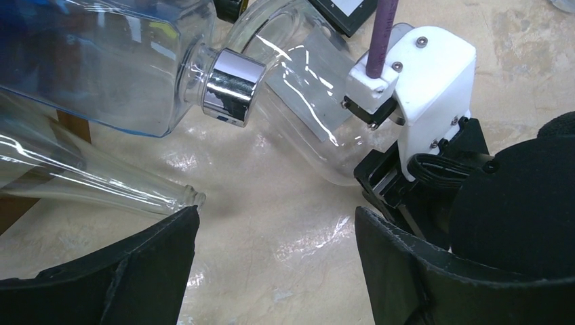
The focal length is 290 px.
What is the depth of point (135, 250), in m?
0.090
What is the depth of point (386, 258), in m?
0.101
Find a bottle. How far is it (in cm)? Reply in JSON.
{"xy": [114, 60], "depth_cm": 12.1}
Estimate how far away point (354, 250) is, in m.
0.298
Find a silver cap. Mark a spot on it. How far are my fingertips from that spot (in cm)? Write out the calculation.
Where the fingertips would meet: at (276, 213), depth ≈ 14.8 cm
Silver cap: at (236, 72), depth ≈ 13.0 cm
Ahead = object depth - fingertip depth = 13.0 - 14.8 = -1.8 cm
Right of the fingertips ≈ -1.7 cm
Down from the fingertips ≈ -6.6 cm
Straight-line distance = sqrt(ahead^2 + right^2 + down^2) = sqrt((-1.8)^2 + (-1.7)^2 + (-6.6)^2) = 7.0 cm
